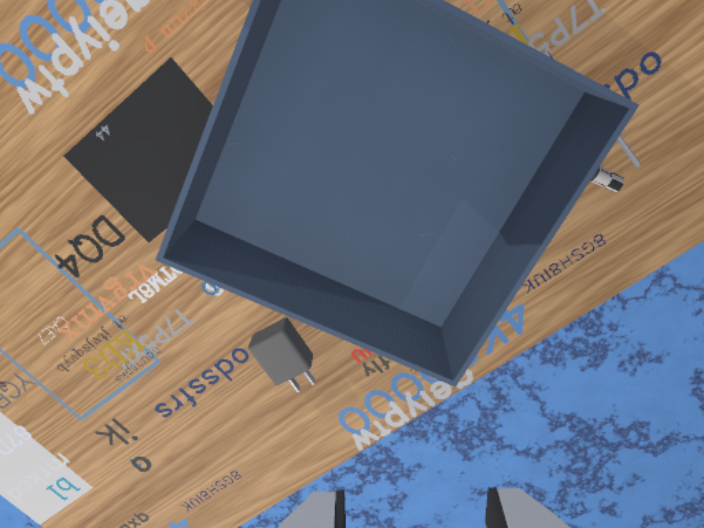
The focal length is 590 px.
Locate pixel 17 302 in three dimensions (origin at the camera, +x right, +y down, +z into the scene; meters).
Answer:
(-0.234, 0.027, 0.412)

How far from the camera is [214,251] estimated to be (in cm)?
35.4

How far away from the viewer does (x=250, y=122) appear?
1.166 feet

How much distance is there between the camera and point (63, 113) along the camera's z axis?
35.9cm

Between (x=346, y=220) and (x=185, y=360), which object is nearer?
(x=346, y=220)

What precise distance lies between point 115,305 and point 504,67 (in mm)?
300

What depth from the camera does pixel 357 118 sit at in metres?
0.353

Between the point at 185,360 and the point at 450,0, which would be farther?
the point at 185,360

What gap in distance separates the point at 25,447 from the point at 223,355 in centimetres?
18.4

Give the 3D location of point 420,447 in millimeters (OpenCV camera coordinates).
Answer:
(190, 508, 1622)

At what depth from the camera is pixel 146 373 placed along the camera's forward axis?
1.420ft

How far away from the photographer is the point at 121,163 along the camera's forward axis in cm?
37.1

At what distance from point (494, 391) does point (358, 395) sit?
3.910ft

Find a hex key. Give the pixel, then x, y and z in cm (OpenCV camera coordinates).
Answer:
[629, 151], at (17.0, -6.9, 35.6)

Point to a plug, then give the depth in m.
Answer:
(282,353), 0.398 m

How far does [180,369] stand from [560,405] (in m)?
1.347

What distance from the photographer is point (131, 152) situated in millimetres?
368

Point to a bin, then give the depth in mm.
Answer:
(383, 159), 362 mm

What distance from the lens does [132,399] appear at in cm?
44.2
